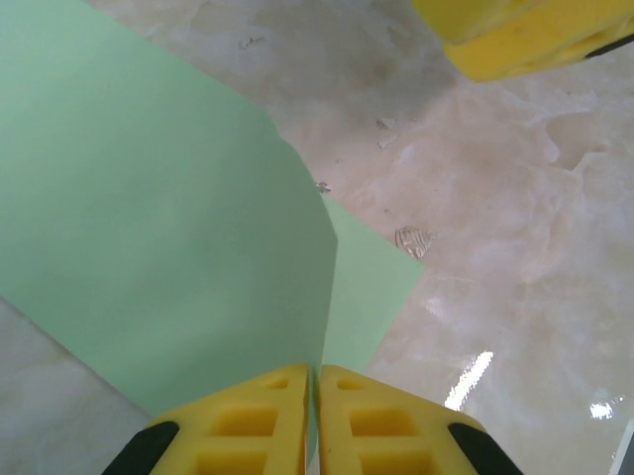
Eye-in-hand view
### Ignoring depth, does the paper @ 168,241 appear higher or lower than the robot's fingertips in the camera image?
Higher

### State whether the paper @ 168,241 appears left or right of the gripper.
Left

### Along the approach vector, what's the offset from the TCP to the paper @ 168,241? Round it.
Approximately 5 centimeters

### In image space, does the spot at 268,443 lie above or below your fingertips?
Below

